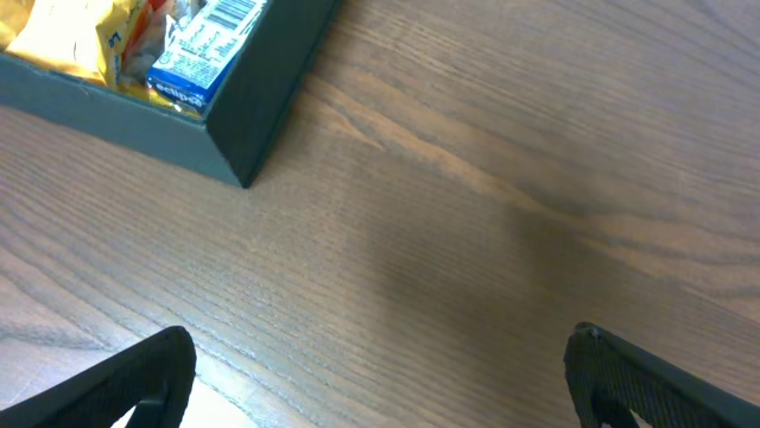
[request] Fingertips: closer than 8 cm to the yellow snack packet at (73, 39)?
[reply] no
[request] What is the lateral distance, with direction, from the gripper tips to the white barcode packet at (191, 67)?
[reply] left 9.3 cm
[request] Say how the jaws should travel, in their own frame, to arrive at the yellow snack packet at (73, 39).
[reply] left 14.7 cm, then up 7.0 cm, then forward 12.8 cm
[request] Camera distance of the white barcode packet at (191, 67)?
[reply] 19.1 cm
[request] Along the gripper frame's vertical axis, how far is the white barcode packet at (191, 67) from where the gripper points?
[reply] up 5.8 cm
